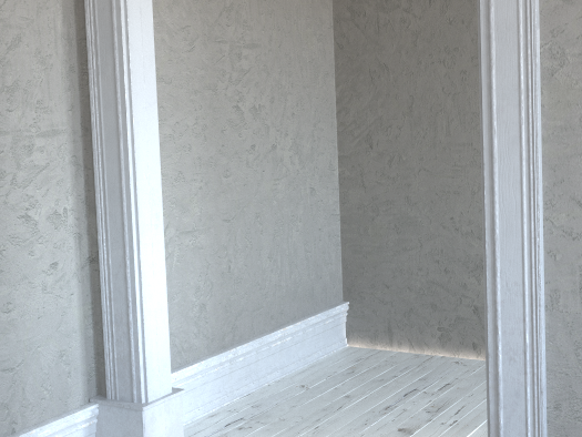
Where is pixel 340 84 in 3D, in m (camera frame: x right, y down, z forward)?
(0.32, -0.85, 6.24)

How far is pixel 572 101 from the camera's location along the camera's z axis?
3.19 m

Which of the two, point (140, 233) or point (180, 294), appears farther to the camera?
point (180, 294)

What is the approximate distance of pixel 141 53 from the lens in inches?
164

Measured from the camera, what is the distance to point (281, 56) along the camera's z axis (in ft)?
18.7

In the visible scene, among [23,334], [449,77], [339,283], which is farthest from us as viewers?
[339,283]

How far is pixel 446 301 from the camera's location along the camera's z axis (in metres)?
6.05

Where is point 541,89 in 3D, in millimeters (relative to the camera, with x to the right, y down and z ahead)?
(823, -425, 3239)

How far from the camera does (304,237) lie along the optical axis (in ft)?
19.6

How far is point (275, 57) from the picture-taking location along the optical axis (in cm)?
564

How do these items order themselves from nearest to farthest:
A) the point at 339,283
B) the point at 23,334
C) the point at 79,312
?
the point at 23,334 → the point at 79,312 → the point at 339,283

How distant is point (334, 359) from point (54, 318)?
2341 millimetres

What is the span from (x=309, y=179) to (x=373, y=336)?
1125 mm

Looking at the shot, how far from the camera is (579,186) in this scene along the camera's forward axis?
3.21 meters

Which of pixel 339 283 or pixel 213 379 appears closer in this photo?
pixel 213 379

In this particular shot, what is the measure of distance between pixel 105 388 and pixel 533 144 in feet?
7.31

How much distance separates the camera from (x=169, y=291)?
4841 millimetres

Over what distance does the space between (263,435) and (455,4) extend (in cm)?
276

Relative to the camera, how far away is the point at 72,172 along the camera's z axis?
13.9ft

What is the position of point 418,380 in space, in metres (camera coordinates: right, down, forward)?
(0.71, 0.91, 5.56)

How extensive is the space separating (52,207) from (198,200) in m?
1.05

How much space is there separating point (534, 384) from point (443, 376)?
232 centimetres

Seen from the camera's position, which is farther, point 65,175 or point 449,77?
point 449,77
